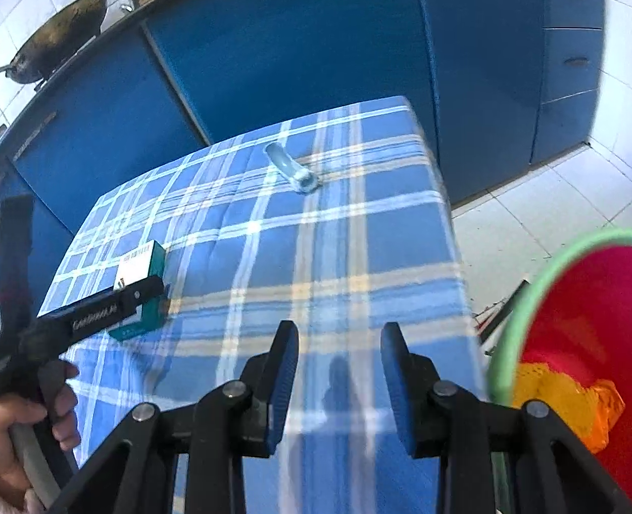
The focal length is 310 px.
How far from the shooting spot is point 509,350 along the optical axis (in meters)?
0.15

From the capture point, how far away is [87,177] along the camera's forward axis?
1.545ft

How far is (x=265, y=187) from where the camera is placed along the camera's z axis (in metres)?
0.29

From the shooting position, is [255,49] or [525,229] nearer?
[255,49]

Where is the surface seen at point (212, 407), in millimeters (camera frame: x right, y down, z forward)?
(-28, 39, 71)

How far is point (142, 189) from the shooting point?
0.39m

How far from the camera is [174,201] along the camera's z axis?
333mm

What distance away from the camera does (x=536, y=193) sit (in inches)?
31.84

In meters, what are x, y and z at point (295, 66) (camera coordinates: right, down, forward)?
(-0.042, -0.326, 0.460)

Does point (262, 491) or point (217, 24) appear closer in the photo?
point (262, 491)

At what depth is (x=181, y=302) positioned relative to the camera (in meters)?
0.24

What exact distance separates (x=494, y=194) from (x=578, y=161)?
44.0 centimetres

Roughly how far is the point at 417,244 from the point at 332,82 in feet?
1.42

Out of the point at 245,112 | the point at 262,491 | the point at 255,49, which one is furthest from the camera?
the point at 245,112

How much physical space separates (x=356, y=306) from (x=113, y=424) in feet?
0.72

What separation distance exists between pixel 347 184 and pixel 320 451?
201 mm

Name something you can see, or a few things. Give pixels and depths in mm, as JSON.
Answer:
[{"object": "blue plaid cloth", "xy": [343, 240], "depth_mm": 220}]

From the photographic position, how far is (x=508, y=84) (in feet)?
1.88
